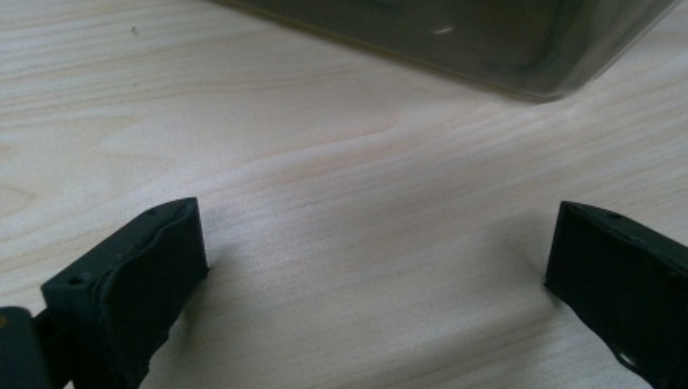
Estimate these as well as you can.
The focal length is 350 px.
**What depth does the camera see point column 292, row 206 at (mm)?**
Approx. 107mm

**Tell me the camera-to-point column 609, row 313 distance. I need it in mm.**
Approx. 67mm

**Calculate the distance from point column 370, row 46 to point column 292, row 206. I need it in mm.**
Approx. 73mm

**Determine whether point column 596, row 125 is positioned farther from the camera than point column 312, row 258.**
Yes

